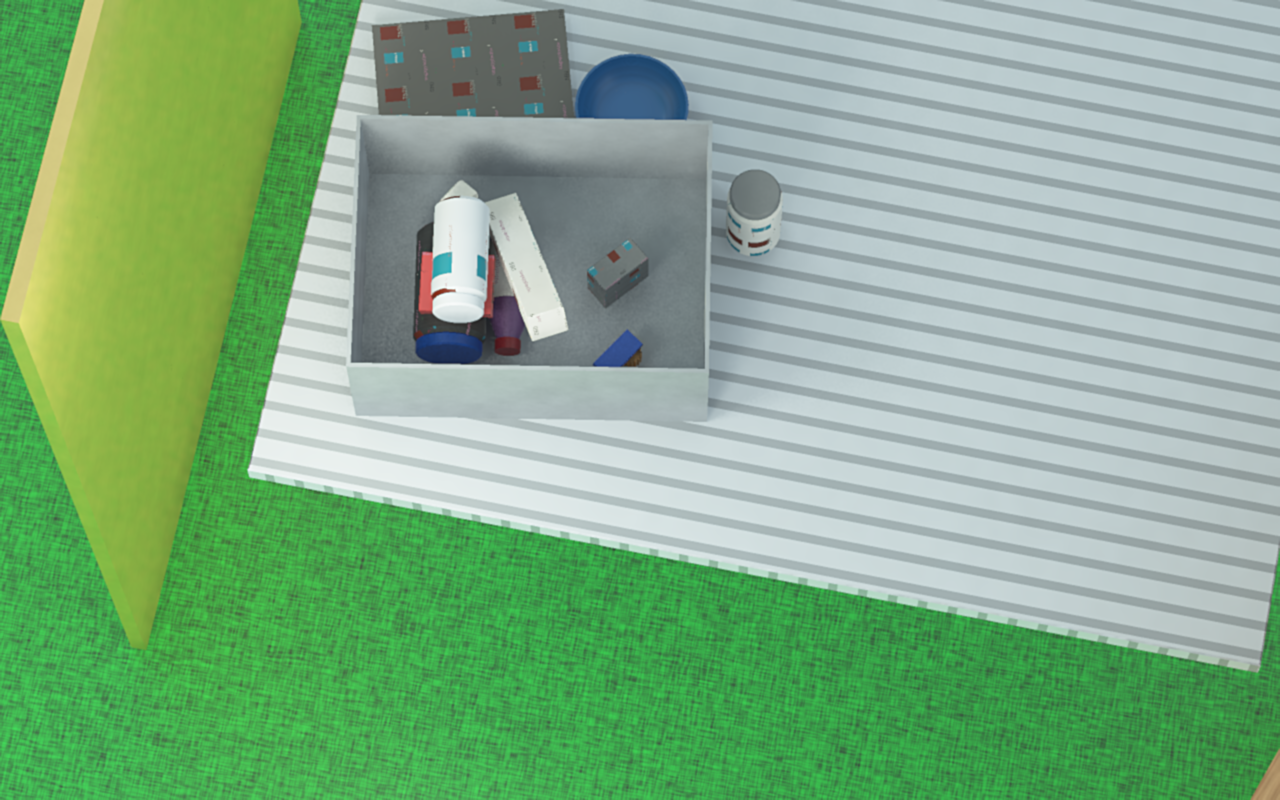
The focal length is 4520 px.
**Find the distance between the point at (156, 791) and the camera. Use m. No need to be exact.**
5.9 m.

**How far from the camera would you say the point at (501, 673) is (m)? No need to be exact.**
Somewhere near 5.9 m.

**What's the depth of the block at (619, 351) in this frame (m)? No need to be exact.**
5.1 m from the camera.

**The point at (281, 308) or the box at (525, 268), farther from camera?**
It would be the point at (281, 308).

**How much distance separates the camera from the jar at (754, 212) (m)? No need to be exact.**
About 5.1 m from the camera.

